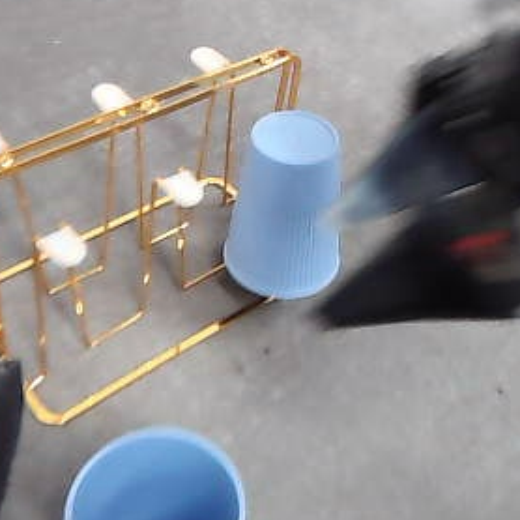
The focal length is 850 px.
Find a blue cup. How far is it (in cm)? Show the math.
Position in the image: (281, 244)
Opposite edges: (281, 113), (281, 298)
Size in the image = 298 - 113 = 185 px
Physical size ≈ 12.6 cm
Depth = focal length × physical size / size in the image = 850 × 12.6 / 185 = 57.9 cm
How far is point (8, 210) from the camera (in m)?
0.67
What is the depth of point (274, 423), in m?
0.56
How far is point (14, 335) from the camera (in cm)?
58.5
